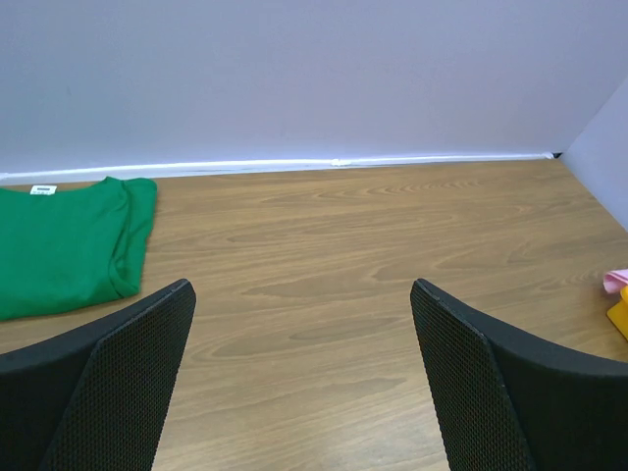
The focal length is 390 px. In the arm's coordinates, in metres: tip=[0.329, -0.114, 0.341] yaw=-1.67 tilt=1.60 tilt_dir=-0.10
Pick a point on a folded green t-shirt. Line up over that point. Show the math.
Folded green t-shirt: pixel (61, 250)
Spot straight below the gripper: (256, 466)
Gap right in the image ≈ -0.263 m
Gap up in the image ≈ 0.218 m
Image right, in the arm's axes = (cos(yaw), sin(yaw)) = (cos(-1.67), sin(-1.67)) = (-0.099, -0.995)
Image up, in the arm's axes = (-sin(yaw), cos(yaw)) = (0.995, -0.099)
Move = gap right × image right + gap up × image up = -0.263 × (-0.099, -0.995) + 0.218 × (0.995, -0.099) = (0.243, 0.240) m
Target = tip + move = (0.329, -0.114) + (0.243, 0.240) = (0.572, 0.126) m
Length of the move = √(0.243² + 0.240²) = 0.342 m
Lined up to begin with (within 0.02 m)? 0.342 ≥ 0.02, so no
